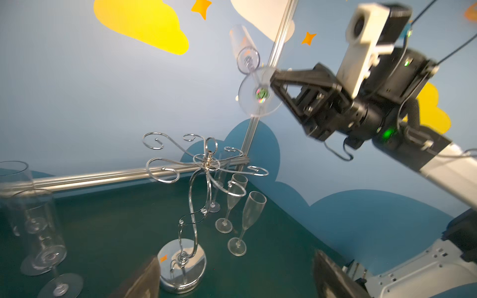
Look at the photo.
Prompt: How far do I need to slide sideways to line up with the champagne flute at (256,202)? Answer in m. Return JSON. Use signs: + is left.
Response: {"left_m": -0.064}

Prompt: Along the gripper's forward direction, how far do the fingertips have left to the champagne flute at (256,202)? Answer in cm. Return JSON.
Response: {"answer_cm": 31.7}

